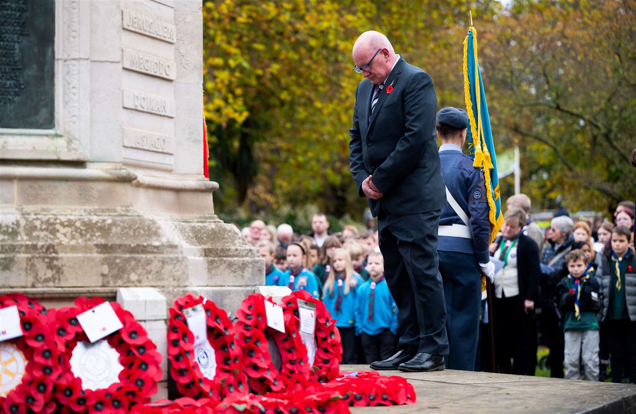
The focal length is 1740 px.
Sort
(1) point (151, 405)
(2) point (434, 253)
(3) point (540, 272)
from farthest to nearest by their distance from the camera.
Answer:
(3) point (540, 272) → (2) point (434, 253) → (1) point (151, 405)

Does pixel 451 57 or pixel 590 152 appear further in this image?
pixel 451 57

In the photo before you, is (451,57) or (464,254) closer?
(464,254)

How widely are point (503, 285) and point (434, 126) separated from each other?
25.7 feet

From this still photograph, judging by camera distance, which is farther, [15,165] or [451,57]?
[451,57]

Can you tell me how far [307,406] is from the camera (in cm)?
904

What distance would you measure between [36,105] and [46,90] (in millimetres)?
108

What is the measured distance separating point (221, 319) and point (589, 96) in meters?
31.5

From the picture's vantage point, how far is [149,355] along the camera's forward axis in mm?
9461

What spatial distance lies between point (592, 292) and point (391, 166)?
27.0ft

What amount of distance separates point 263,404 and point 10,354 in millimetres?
1394

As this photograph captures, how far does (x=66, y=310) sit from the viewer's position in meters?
9.53

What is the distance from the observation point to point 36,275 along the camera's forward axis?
9.94m

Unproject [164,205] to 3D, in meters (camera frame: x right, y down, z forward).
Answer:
(-1.05, -0.01, 11.86)

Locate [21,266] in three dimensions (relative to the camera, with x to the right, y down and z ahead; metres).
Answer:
(-1.69, 0.34, 9.88)

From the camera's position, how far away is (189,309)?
9898 mm

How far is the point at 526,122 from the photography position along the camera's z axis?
5053 cm

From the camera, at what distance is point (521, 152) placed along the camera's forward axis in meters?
65.3

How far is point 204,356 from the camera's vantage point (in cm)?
998

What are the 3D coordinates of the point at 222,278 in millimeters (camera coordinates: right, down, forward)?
(-624, 466, 11391)

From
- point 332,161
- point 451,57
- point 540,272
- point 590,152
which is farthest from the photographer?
point 332,161

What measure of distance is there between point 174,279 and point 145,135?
48.1 inches

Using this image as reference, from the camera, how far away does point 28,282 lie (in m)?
9.90
